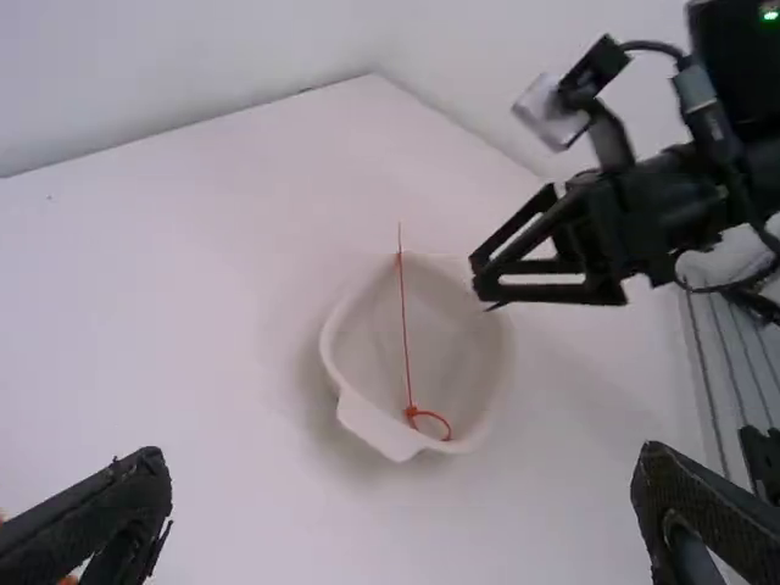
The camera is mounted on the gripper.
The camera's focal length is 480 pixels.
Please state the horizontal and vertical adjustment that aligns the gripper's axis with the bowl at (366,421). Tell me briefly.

Go 2.2 cm left and 13.1 cm down.

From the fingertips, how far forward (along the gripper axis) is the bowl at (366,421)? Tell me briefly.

Estimated 16.7 cm.

